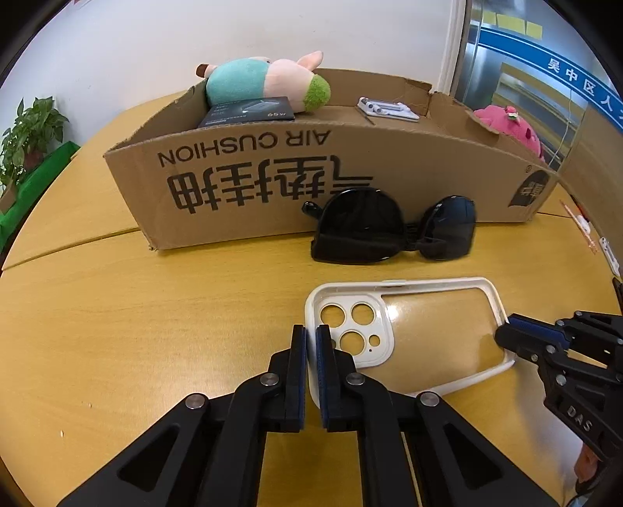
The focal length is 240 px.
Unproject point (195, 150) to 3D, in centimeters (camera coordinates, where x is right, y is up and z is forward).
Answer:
(-6.1, 6.3, 10.7)

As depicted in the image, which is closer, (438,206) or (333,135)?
(333,135)

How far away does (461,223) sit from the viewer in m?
0.152

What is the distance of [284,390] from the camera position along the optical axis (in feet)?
0.249

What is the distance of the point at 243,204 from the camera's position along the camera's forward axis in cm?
14.3

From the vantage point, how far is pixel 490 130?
0.767ft

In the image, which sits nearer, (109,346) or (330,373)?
(330,373)

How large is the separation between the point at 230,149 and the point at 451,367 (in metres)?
0.182

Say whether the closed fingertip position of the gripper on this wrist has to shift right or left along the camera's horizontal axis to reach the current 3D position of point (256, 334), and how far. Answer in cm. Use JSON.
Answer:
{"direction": "left", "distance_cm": 3.0}

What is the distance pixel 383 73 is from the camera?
670 mm

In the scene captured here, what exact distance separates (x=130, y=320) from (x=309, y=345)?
4.94 inches

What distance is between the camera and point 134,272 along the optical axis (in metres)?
0.153

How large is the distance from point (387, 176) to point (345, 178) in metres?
0.029

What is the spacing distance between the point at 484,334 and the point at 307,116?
36.6cm

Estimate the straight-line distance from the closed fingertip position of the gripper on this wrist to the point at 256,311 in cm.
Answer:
3.5

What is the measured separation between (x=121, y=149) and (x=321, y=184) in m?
0.125

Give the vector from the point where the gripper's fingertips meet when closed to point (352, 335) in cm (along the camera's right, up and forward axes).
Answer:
(2.6, -0.4, 0.4)

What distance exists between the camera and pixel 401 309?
14.5cm

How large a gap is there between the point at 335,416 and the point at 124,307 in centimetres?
16.1

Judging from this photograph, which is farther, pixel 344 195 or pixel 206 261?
pixel 206 261

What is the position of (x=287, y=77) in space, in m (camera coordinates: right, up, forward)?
(-0.029, 0.268, 0.256)

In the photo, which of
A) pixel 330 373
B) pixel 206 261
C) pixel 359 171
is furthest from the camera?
pixel 206 261

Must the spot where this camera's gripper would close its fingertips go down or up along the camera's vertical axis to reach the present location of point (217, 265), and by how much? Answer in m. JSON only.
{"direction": "up", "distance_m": 0.038}

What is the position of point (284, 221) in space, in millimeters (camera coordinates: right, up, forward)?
(-17, 33, 161)

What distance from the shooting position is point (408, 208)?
6.62 inches

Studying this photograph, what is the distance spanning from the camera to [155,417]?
97 mm

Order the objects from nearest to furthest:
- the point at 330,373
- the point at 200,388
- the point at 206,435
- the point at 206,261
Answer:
the point at 206,435, the point at 330,373, the point at 200,388, the point at 206,261
